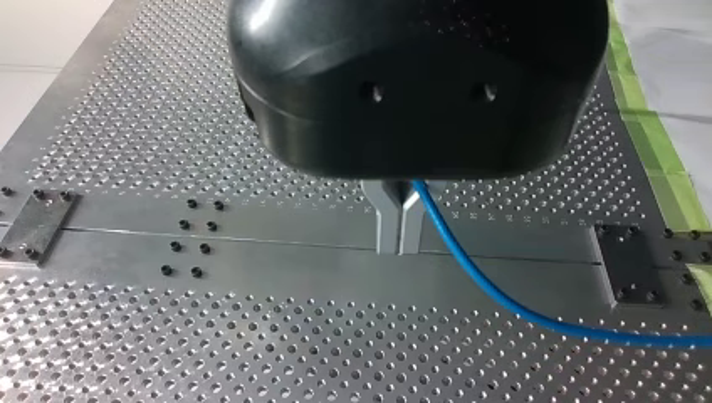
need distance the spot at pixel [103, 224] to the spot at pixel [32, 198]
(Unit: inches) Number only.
3.6
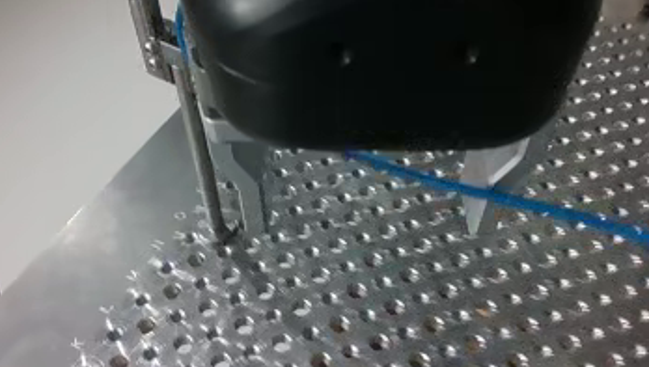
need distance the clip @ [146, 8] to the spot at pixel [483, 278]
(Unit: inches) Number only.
7.8
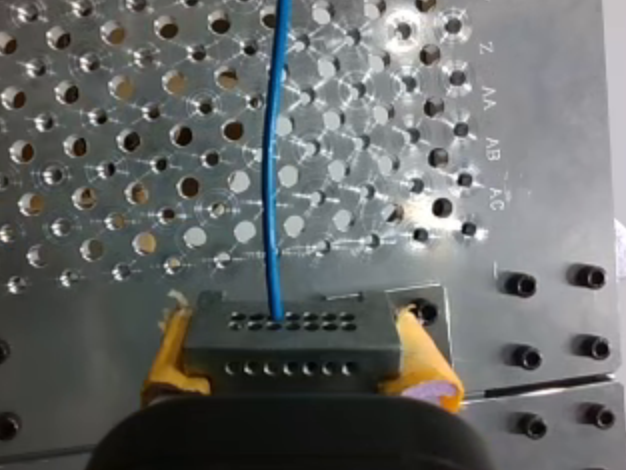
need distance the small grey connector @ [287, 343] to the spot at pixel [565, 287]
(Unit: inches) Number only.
7.1
